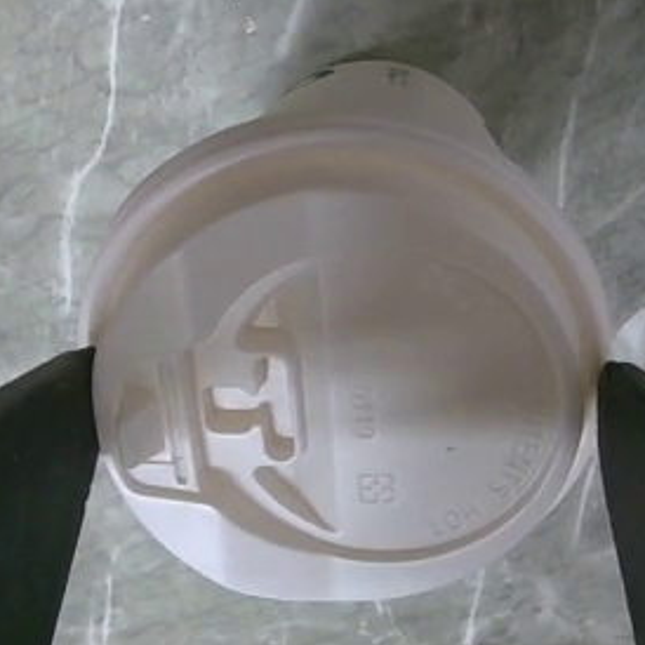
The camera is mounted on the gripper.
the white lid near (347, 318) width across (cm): 7.9
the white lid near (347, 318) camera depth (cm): 13.9
